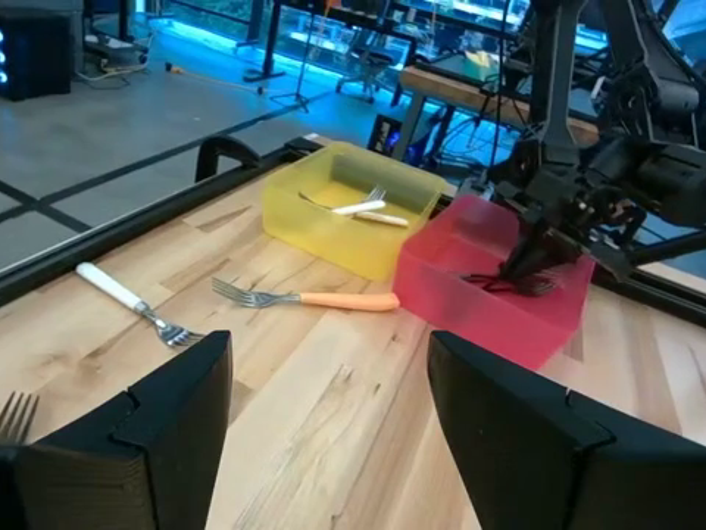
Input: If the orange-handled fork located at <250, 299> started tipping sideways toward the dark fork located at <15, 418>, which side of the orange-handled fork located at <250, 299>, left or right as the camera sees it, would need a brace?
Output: left
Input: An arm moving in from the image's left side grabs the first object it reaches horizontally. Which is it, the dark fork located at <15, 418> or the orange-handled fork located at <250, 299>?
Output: the dark fork
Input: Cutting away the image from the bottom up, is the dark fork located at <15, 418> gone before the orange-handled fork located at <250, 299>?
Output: yes
